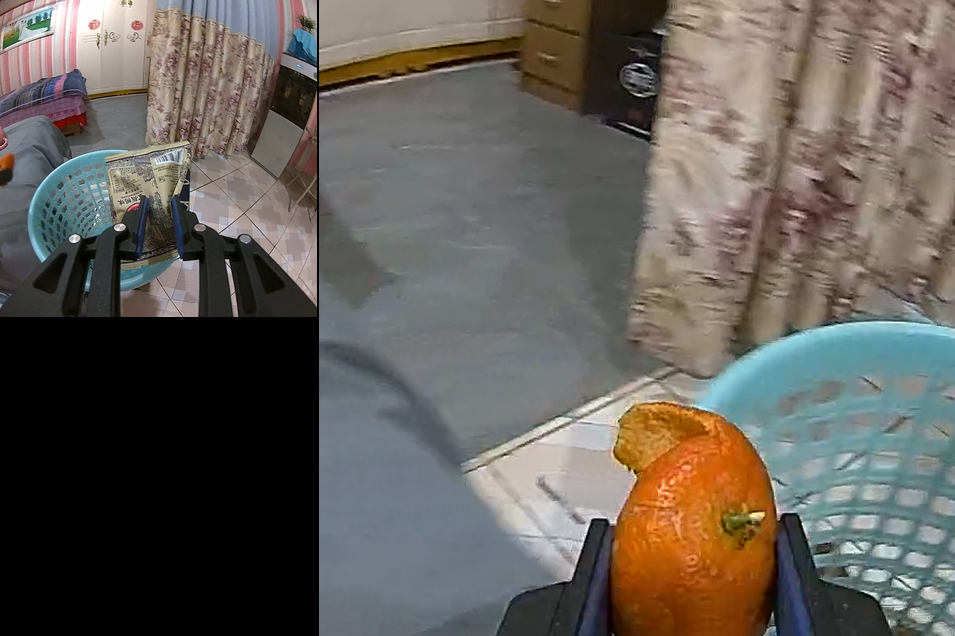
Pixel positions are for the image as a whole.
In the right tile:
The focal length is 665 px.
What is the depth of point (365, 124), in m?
1.81
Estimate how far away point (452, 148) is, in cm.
170.4
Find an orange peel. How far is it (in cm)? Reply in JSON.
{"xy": [693, 563], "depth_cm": 10.0}
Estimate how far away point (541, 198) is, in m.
1.50
